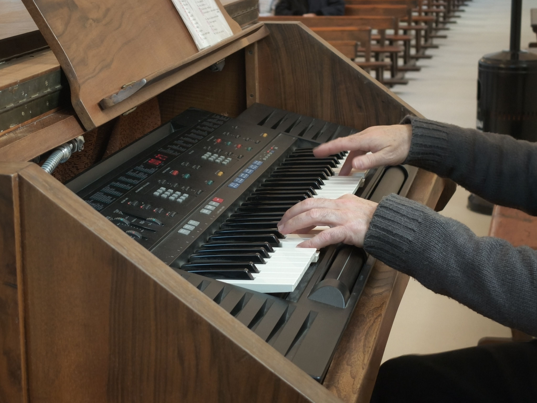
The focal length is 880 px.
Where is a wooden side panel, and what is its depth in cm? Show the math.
Pixel: (320, 81)
Edges: (258, 48), (399, 120)
Span in the image = √((399 − 258)² + (120 − 48)²) = 158 px
True span ≈ 29.3 cm
Depth = focal length × true span / span in the image = 880 × 29.3 / 158 = 163.2 cm
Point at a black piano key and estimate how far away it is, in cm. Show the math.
Pixel: (234, 251)
Edges: (196, 251), (268, 252)
Span in the image = √((268 − 196)² + (252 − 251)²) = 72 px
True span ≈ 9.3 cm
Depth = focal length × true span / span in the image = 880 × 9.3 / 72 = 113.7 cm
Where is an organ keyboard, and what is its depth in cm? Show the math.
Pixel: (238, 216)
Edges: (133, 144), (359, 294)
Span in the image = √((359 − 133)² + (294 − 144)²) = 271 px
True span ≈ 37.4 cm
Depth = focal length × true span / span in the image = 880 × 37.4 / 271 = 121.4 cm
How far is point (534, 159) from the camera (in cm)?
136.6
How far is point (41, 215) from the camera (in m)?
0.89
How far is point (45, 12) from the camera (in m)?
1.05
